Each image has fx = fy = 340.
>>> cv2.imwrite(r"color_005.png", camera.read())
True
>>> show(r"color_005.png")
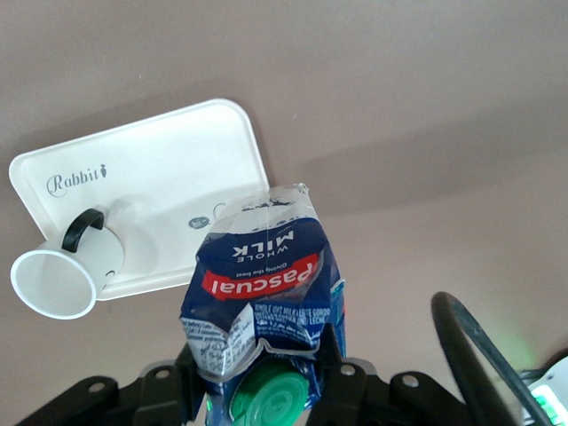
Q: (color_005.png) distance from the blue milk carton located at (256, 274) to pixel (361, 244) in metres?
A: 0.328 metres
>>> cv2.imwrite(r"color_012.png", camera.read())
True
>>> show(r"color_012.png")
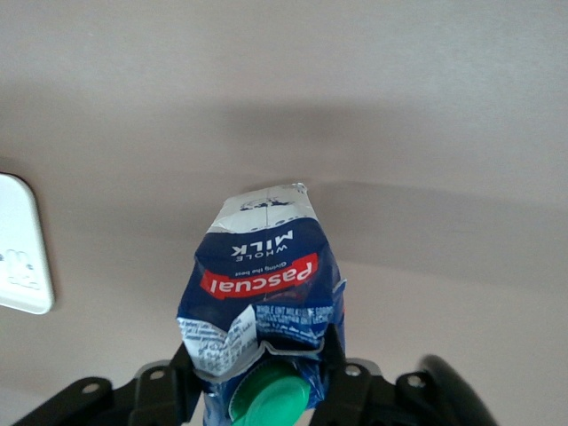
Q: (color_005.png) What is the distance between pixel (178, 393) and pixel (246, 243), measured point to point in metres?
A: 0.076 metres
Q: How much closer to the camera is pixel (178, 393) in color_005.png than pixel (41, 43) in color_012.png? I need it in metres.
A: 0.279 metres
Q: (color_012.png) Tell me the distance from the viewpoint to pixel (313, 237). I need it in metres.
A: 0.166 metres
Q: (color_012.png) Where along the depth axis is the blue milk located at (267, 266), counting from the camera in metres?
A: 0.149 metres
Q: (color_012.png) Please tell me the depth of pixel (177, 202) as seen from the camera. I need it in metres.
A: 0.400 metres
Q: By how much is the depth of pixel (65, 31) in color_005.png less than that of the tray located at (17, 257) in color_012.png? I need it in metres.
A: 0.145 metres
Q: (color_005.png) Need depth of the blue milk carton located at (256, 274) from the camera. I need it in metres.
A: 0.141 metres
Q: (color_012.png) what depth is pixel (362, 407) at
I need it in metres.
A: 0.092 metres
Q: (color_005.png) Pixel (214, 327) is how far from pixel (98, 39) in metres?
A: 0.371 metres
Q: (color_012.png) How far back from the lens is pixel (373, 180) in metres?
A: 0.332 metres
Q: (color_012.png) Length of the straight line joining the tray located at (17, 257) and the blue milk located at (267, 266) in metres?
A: 0.525 metres
